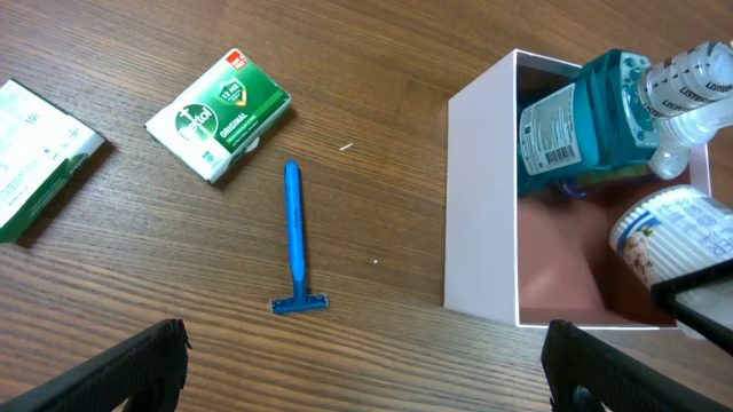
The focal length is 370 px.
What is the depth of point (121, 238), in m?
0.255
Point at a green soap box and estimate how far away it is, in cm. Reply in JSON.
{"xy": [210, 126], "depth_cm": 25.5}
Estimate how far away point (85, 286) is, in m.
0.245
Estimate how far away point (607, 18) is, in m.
0.425
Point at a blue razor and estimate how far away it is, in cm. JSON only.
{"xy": [304, 302], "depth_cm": 27.6}
